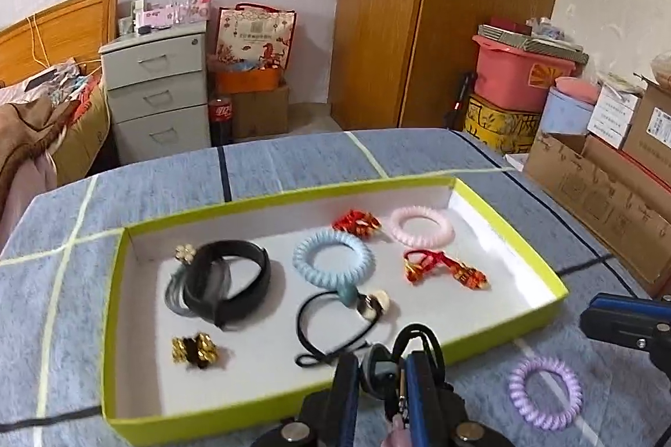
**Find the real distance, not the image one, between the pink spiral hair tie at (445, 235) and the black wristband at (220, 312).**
roughly 17.8 cm

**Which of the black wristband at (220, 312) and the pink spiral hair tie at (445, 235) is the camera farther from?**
the pink spiral hair tie

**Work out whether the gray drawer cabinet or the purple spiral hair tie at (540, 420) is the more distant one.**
the gray drawer cabinet

